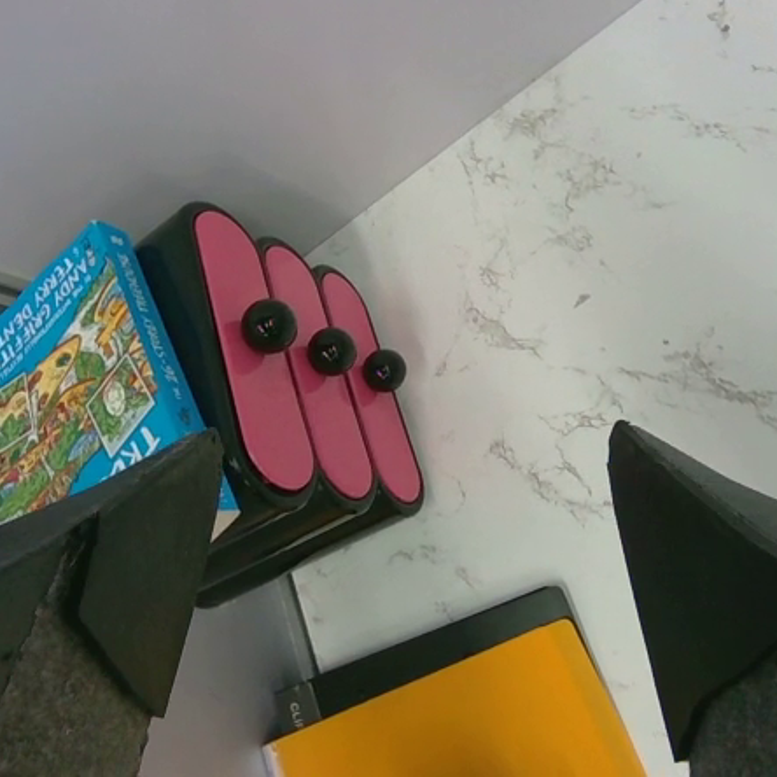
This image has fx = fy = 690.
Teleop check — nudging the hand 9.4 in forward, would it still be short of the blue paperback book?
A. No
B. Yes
A

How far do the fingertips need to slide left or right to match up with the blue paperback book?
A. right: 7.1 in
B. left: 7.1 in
B

